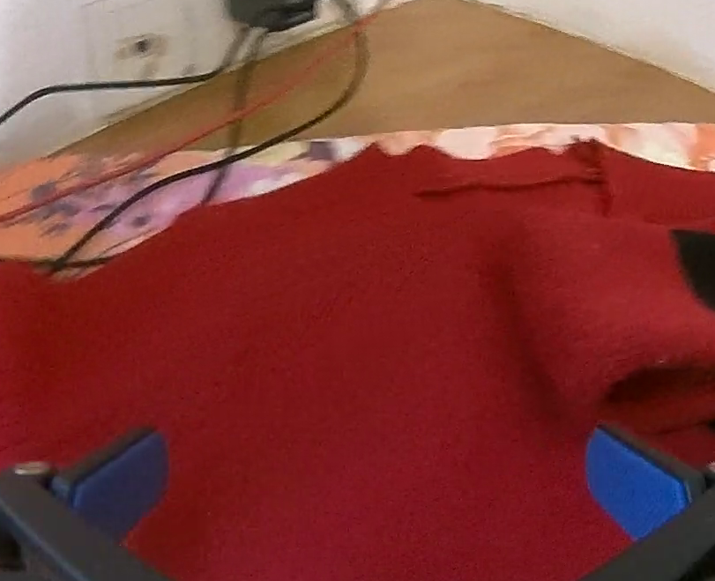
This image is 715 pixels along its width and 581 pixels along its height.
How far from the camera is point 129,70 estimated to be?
0.449 metres

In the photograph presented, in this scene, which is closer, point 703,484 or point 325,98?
point 703,484

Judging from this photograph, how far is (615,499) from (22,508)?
4.27 inches

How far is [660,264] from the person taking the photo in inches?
11.77

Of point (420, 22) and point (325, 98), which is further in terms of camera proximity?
point (420, 22)

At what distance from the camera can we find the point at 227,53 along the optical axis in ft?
1.667

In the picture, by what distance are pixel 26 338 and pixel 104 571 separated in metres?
0.232

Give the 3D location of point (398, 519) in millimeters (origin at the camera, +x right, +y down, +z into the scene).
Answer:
(14, 84, 229)

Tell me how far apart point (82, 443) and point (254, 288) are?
11.1 cm

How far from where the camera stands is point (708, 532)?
73mm

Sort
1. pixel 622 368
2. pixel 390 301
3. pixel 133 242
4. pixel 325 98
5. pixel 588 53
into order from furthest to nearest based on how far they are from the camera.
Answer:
pixel 588 53, pixel 325 98, pixel 133 242, pixel 390 301, pixel 622 368

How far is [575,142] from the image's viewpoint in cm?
41.2

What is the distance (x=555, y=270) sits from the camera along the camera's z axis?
30.2 centimetres

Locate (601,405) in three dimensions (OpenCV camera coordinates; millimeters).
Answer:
(102, 49, 259)

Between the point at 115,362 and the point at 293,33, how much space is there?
1.236 ft

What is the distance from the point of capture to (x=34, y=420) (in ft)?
0.800

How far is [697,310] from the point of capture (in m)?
0.267

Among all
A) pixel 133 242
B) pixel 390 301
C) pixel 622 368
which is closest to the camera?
pixel 622 368

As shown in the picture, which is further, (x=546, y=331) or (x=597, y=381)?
(x=546, y=331)

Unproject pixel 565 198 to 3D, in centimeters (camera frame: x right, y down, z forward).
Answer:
(12.4, -5.5, 37.7)

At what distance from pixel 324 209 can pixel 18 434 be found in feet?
0.648

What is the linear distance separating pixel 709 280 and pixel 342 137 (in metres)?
0.244

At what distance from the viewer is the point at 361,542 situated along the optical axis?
0.728ft
